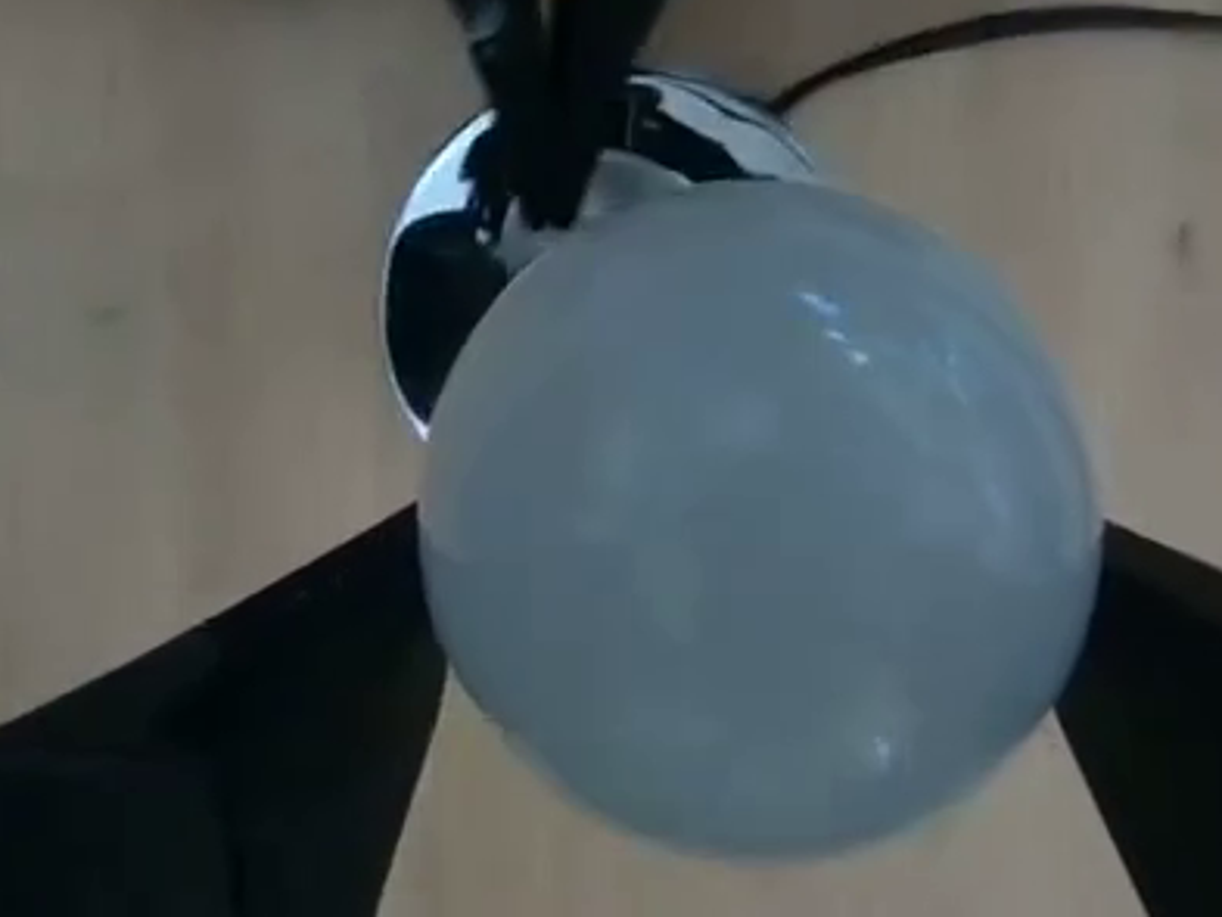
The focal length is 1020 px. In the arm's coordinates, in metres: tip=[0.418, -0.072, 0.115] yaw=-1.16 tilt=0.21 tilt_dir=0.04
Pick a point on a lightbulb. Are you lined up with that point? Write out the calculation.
Lightbulb: pixel (760, 514)
Spot straight below the gripper: (735, 536)
Error right in the picture ≈ -0.002 m
Error up in the picture ≈ 0.012 m
Picture right, in the arm's axes = (cos(yaw), sin(yaw)) = (cos(-1.16), sin(-1.16)) = (0.399, -0.917)
Picture up, in the arm's axes = (-sin(yaw), cos(yaw)) = (0.917, 0.399)
Move = error right × picture right + error up × picture up = -0.002 × (0.399, -0.917) + 0.012 × (0.917, 0.399) = (0.010, 0.007) m
Goal = tip + move = (0.418, -0.072) + (0.010, 0.007) = (0.428, -0.065) m
Distance to move = √(0.010² + 0.007²) = 0.012 m
Lined up (within 0.02 m)? 0.012 < 0.02, so yes
